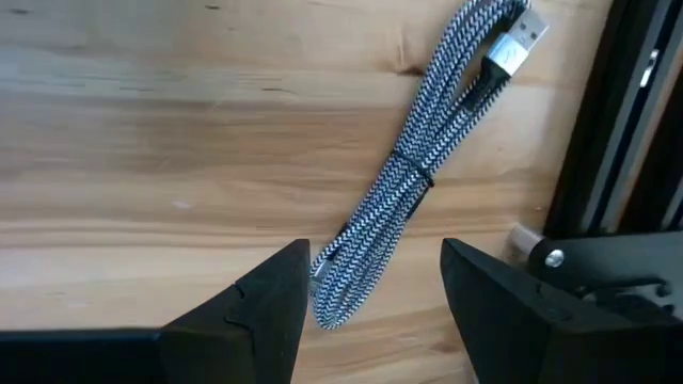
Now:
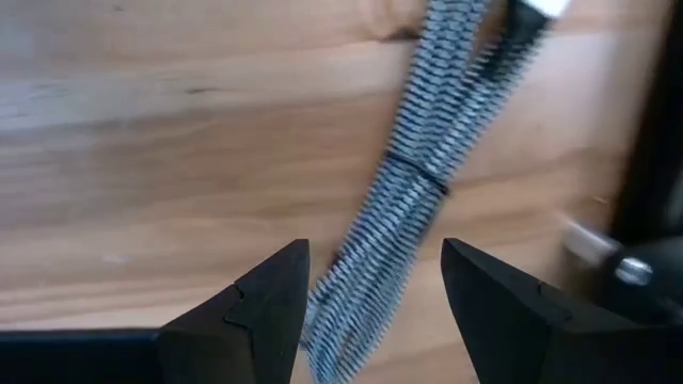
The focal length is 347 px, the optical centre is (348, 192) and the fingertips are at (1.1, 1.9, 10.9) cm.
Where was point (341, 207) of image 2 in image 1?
[355, 187]
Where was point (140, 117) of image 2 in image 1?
[227, 103]
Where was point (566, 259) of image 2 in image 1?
[511, 249]
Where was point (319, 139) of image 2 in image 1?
[347, 135]
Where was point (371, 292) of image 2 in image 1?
[368, 255]
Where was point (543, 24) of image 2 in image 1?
[507, 77]
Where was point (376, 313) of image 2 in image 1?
[368, 272]
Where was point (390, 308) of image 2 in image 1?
[377, 272]
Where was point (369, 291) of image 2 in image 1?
[366, 254]
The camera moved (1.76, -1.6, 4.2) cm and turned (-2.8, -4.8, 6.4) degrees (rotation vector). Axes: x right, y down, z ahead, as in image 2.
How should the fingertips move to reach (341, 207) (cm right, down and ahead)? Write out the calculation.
Match in image 1: (355, 187)
Lens distortion: small
Corrected for the turn = (355, 187) rotated by (2.8, 4.8, -6.4) degrees = (383, 168)
Shift in x = 383 − 341 = 42 px
Pixels from centre = 383 − 348 = 35 px
Depth = (focal length × move right − pixels from centre × move ahead) ÷ shift = (347 × 1.76 − 35 × 4.2) ÷ 42 = (610.72 − 147) ÷ 42 = 463.72 ÷ 42 = 11.0 cm
Right of the camera = (x − centre x) × depth ÷ focal length = (341 − 348) × 11.0 ÷ 347 = -0.2 cm
Down from the camera = (y − centre y) × depth ÷ focal length = (207 − 192) × 11.0 ÷ 347 = 0.5 cm
Offset = (right, down, depth) − fingertips = (-0.2, 0.5, 11.0) − (1.1, 1.9, 10.9) = (-1.3, -1.4, 0.1) cm
Between the fingers? maybe
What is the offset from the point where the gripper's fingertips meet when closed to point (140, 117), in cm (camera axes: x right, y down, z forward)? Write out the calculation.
Match in image 1: (227, 103)
Lens distortion: small
Corrected for the turn = (227, 103) rotated by (2.8, 4.8, -6.4) degrees = (248, 100)
Shift in x = 248 − 140 = 108 px
Pixels from centre = 248 − 348 = -100 px
Depth = (focal length × move right − pixels from centre × move ahead) ÷ shift = (347 × 1.76 − (-100) × 4.2) ÷ 108 = (610.72 − (-420)) ÷ 108 = 1030.72 ÷ 108 = 9.5 cm
Right of the camera = (x − centre x) × depth ÷ focal length = (140 − 348) × 9.5 ÷ 347 = -5.7 cm
Down from the camera = (y − centre y) × depth ÷ focal length = (117 − 192) × 9.5 ÷ 347 = -2.1 cm
Offset = (right, down, depth) − fingertips = (-5.7, -2.1, 9.5) − (1.1, 1.9, 10.9) = (-6.8, -4.0, -1.4) cm
Between the fingers? no
